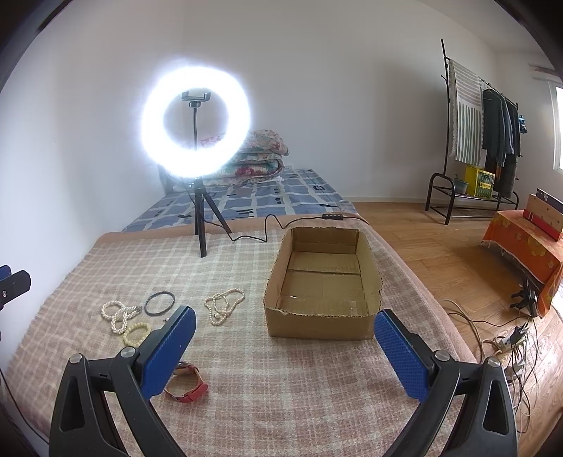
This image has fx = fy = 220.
(1) How far does the camera sit from the watch at (x=186, y=383)? In cm, please.
Solution: 23.1 cm
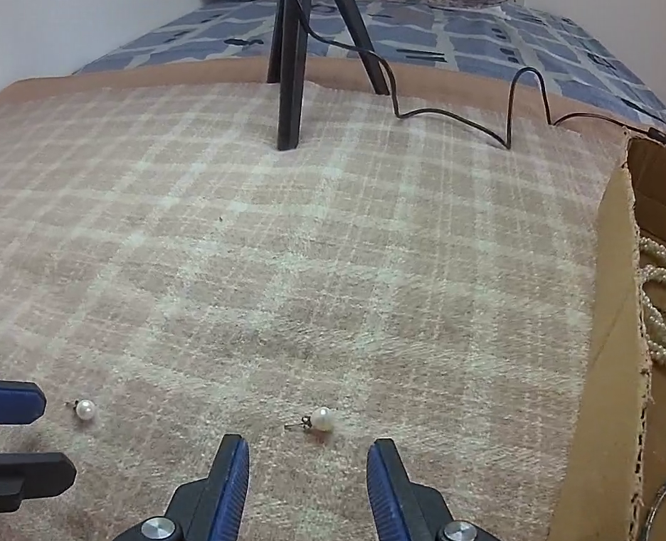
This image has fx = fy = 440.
(2) How far does the camera sit from the cardboard box at (x=615, y=335)? In cm, please.
Solution: 13.6 cm
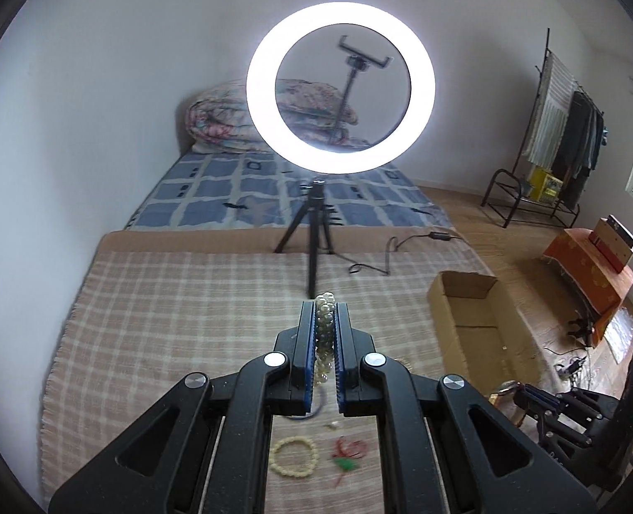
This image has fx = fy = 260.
(3) How far does the camera sit from the point at (x=268, y=170)? In cm, please.
Solution: 89.4 cm
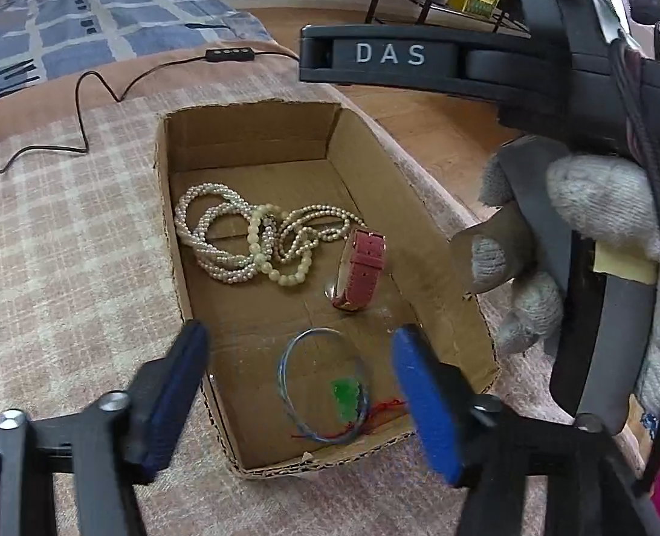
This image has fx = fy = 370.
(4) How far does the camera sit from the red watch at (x=360, y=270)? In cm, please.
Solution: 22.6 cm
